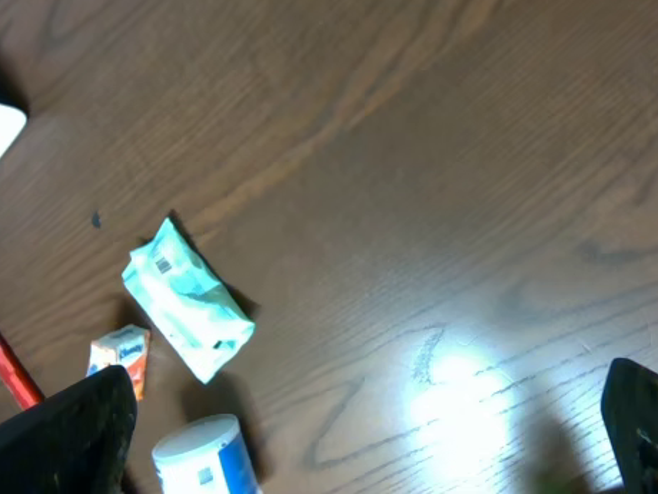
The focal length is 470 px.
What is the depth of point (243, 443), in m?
0.417
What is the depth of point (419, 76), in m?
0.365
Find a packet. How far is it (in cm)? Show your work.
Location: (185, 299)
Opposite edges: (143, 247), (231, 358)
Span in the image = sqrt((231 - 143)^2 + (358 - 247)^2) = 142 px
Actual span: about 13.0 cm
Distance = focal length * actual span / span in the image = 470 * 13.0 / 142 = 43.0 cm
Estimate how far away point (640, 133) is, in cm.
33.6
